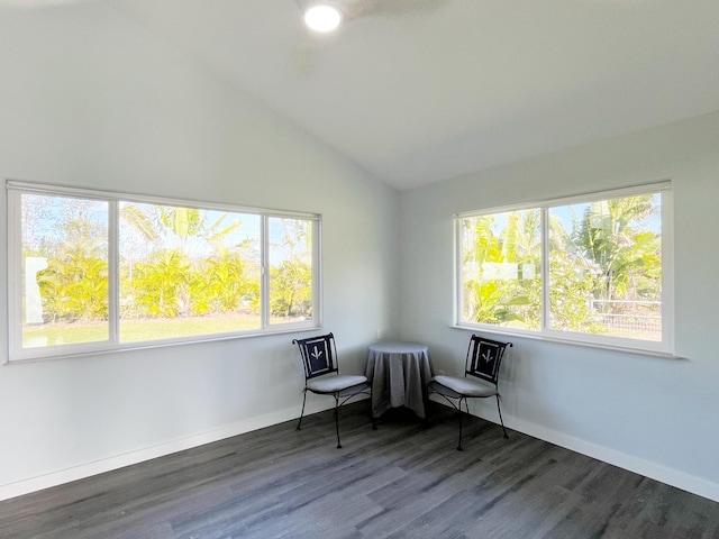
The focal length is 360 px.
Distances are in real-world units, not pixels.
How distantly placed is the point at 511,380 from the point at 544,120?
2217 millimetres

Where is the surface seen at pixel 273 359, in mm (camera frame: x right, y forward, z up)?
(-821, 3449, -864)

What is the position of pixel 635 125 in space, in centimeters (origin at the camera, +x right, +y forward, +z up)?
(193, 253, 101)

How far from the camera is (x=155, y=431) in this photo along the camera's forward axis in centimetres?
283

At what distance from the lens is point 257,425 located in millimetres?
3328

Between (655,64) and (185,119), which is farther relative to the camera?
(185,119)

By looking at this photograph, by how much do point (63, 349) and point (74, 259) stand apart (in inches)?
24.9

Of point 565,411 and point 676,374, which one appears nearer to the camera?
point 676,374

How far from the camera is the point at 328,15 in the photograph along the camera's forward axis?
1918mm

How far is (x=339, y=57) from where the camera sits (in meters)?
2.61

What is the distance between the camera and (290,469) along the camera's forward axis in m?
2.65

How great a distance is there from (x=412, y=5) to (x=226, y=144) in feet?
6.15

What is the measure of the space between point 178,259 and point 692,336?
3.78 metres

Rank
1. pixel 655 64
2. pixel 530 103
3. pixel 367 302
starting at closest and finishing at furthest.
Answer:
pixel 655 64 < pixel 530 103 < pixel 367 302

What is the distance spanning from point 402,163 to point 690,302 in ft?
8.49

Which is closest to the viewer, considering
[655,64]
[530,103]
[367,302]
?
[655,64]

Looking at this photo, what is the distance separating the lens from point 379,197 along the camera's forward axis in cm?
421

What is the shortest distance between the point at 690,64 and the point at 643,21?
443mm

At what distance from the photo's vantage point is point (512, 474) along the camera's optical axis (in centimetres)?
257

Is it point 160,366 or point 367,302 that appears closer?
point 160,366

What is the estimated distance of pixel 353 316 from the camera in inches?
157

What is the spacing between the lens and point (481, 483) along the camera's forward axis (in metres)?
2.47

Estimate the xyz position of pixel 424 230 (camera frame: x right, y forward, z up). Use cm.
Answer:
(74, 411, 44)
